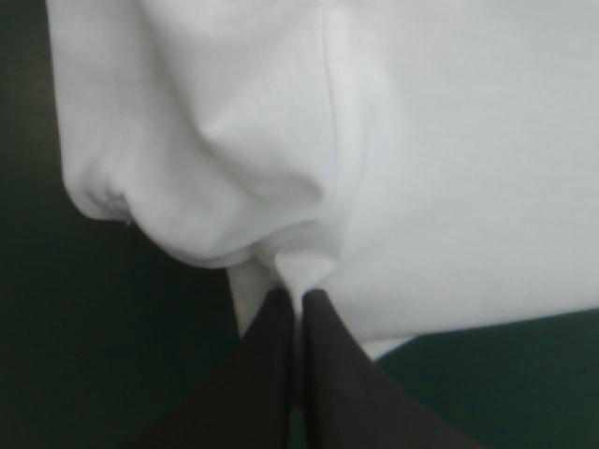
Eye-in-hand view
<question>How far is the T-shirt near (449, 188) from me, looking through this camera? Tell me briefly.</question>
<answer>Depth: 12.8 centimeters.</answer>
<question>Which is the more distant of the surface at (467, 112) and the surface at (380, 398)? Answer in a sentence.</question>
<answer>The surface at (467, 112) lies farther out.</answer>
<question>From where the camera stands, is the surface at (78, 397) or the surface at (354, 207) closer? Answer in a sentence.</question>
<answer>That's the surface at (354, 207).</answer>
<question>What's the distance to the surface at (265, 256) from the camera position? Tell me briefly.</question>
<answer>Roughly 12.0 centimeters from the viewpoint.</answer>
